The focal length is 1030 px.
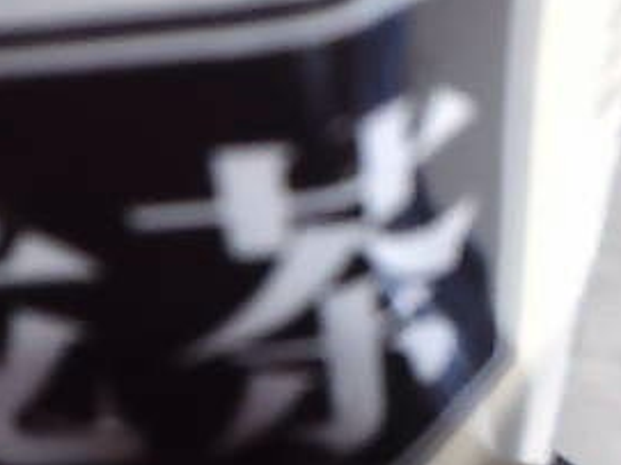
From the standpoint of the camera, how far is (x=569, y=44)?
0.139m

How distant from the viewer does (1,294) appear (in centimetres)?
5.7

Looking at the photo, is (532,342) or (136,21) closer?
(136,21)

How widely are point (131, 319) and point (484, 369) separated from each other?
2.8 centimetres

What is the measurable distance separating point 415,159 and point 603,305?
0.584ft

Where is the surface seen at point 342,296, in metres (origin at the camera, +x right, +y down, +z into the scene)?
(0.002, 0.004, 0.061)

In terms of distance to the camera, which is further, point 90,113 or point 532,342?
point 532,342

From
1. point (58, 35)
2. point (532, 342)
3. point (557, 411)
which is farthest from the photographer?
point (557, 411)

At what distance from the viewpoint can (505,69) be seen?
0.225ft

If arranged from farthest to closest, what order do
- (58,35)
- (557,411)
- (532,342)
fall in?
(557,411), (532,342), (58,35)

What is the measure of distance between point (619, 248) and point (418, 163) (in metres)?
0.178

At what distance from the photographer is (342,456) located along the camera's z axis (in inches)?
2.62

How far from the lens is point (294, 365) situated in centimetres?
6.2

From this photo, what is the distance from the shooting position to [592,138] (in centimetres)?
18.8

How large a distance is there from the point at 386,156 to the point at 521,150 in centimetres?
6.0

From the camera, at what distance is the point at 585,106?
0.168 m

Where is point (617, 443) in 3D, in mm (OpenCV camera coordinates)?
(65, 45, 227)

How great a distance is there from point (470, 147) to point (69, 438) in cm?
3.1

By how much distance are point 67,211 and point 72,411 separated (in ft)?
0.045

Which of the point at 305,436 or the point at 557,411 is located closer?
the point at 305,436

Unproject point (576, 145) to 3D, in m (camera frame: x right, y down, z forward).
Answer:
(0.043, -0.014, 0.170)

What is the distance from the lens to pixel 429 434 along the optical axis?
2.78 inches

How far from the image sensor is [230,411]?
63mm
